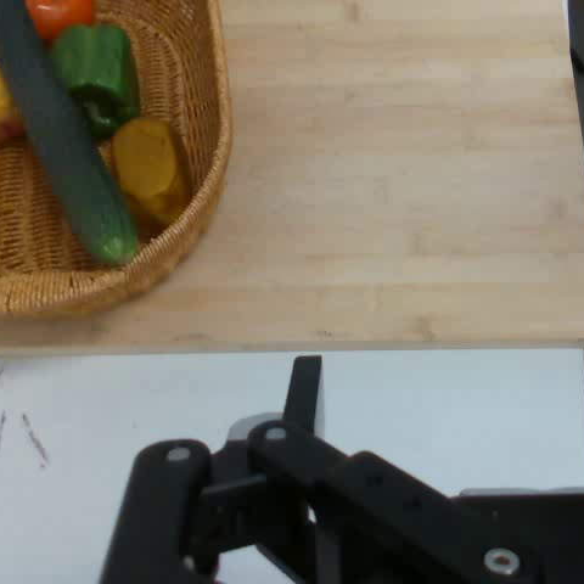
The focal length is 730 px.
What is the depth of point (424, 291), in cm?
54.8
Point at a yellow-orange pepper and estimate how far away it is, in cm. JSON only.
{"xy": [150, 166], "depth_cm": 52.8}
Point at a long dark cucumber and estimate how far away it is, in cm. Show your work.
Location: (65, 146)
Edge pixels: (32, 142), (84, 116)
Size in pixels = √((84 - 32)² + (142 - 116)²) = 58 px
Actual size ≈ 3.9 cm
Distance = focal length × actual size / size in pixels = 730 × 3.9 / 58 = 49.1 cm
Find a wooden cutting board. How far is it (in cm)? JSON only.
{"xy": [399, 183], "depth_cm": 59.2}
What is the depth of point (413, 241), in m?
0.568
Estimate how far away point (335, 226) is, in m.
0.575
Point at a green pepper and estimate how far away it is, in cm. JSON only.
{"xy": [102, 68], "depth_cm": 56.5}
